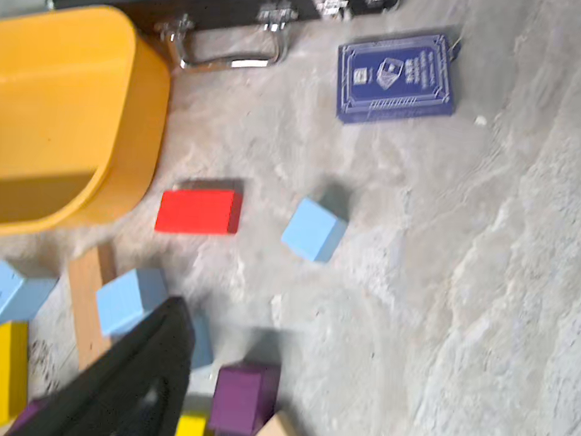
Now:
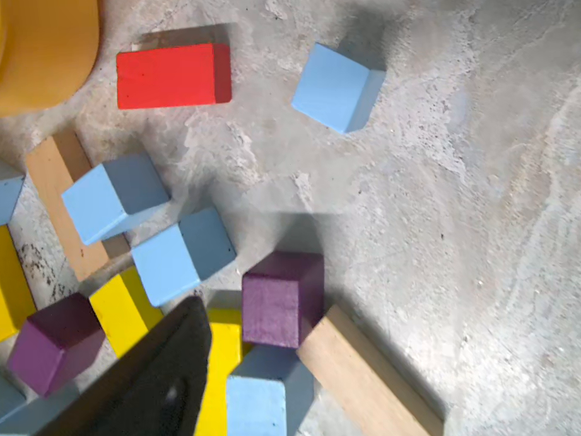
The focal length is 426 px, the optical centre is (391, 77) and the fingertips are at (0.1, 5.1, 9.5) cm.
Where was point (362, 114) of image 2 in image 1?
[328, 250]
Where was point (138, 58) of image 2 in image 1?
[177, 195]
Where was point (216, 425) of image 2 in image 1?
out of view
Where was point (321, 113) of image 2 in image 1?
[300, 245]
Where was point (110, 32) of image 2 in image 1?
[160, 175]
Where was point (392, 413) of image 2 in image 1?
out of view
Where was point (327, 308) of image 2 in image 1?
[276, 411]
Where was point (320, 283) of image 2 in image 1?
[274, 391]
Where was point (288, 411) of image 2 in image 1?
out of view
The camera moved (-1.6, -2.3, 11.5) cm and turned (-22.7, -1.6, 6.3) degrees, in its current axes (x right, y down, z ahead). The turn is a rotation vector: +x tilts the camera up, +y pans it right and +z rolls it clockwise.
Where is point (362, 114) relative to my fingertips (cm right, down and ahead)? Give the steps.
Match in image 1: (328, 250)
Lens distortion: small, but non-square pixels can throw off triangulation
Depth by eye: about 20.4 cm
Right of the camera: about -1.4 cm
Down from the camera: about 1.6 cm
From the fingertips = (right, down, depth) - fingertips = (-1.4, 1.6, 20.4) - (0.1, 5.1, 9.5) = (-1.5, -3.5, 10.9) cm
Is that point where the fingertips would close? no
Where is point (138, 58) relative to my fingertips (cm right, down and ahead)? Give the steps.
Match in image 1: (177, 195)
Lens distortion: small
With the camera's turn undone = (177, 195) rotated by (22.7, 1.6, -6.3) degrees = (204, 44)
Disparity in x = 204 - 138 = 66 px
Pixels from centre = 204 - 391 = -187 px
Depth = (focal length * move right - pixels from centre * move ahead) / disparity = (426 * (-1.6) - (-187) * 11.5) / 66 = (-681.6 - (-2150.5)) / 66 = 1468.9 / 66 = 22.3 cm
Right of the camera = (x - centre x) * depth / focal length = (138 - 391) * 22.3 / 426 = -13.2 cm
Down from the camera = (y - centre y) * depth / focal length = (58 - 77) * 22.3 / 426 = -1.0 cm
From the fingertips = (right, down, depth) - fingertips = (-13.2, -1.0, 22.3) - (0.1, 5.1, 9.5) = (-13.3, -6.1, 12.8) cm
Is that point where the fingertips would close? no
